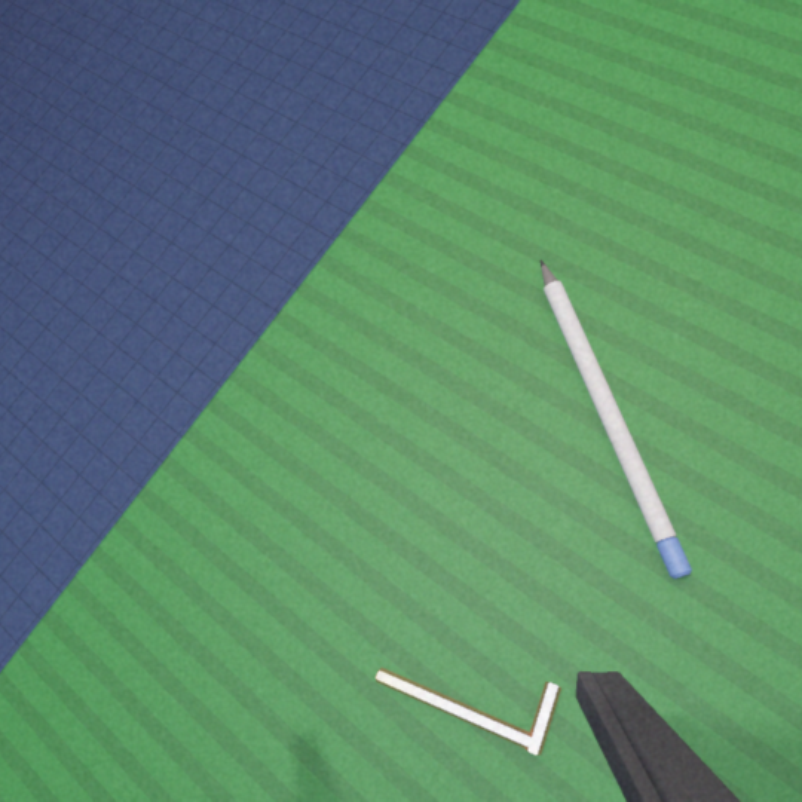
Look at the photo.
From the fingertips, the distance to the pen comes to 0.191m.
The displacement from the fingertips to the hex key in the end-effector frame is 0.063m to the right, 0.095m down and 0.108m forward.
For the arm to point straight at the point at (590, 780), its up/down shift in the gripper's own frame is 0.108m down.
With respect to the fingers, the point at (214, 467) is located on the left.
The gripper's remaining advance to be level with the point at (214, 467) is 0.194m.
